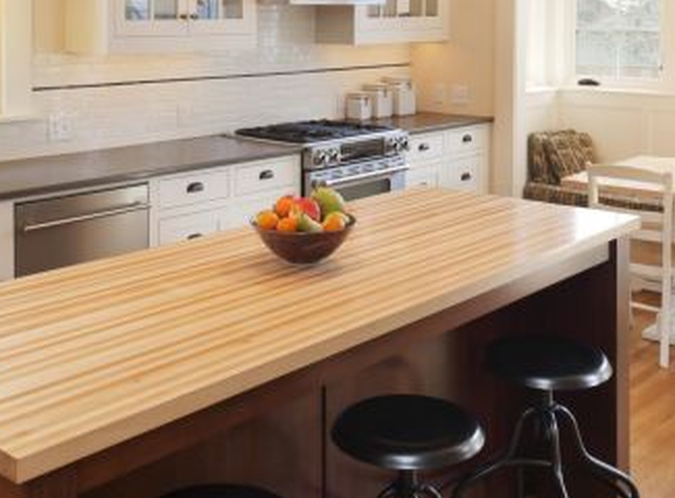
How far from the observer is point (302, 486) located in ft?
9.15

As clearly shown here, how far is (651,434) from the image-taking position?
431 cm

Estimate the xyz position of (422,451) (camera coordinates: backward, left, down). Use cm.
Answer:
(-248, -19, 46)

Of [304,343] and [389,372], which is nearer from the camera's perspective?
[304,343]

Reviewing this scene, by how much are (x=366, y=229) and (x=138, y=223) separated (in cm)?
147

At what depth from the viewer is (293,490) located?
2.76 m

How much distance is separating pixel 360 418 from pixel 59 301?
0.77 metres

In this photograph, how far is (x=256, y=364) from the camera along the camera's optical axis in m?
2.07

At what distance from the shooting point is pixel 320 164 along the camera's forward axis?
5.29 metres

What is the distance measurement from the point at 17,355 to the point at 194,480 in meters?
0.57

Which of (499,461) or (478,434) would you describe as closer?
(478,434)

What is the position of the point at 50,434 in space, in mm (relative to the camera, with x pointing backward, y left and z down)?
(-1714, 456, 295)

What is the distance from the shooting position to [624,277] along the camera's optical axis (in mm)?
3463

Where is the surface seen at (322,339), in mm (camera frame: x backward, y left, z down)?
(-2226, 30, 186)

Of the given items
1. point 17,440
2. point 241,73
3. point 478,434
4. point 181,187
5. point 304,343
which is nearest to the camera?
point 17,440

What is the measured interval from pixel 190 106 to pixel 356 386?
9.49 feet

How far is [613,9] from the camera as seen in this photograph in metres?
7.17

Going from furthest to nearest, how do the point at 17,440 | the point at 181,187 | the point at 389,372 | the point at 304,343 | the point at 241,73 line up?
the point at 241,73, the point at 181,187, the point at 389,372, the point at 304,343, the point at 17,440

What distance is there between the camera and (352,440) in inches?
100

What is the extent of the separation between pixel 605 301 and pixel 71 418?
2099mm

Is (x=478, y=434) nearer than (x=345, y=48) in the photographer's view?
Yes

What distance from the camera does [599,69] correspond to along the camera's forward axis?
7.30m

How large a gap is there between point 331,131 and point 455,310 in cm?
300
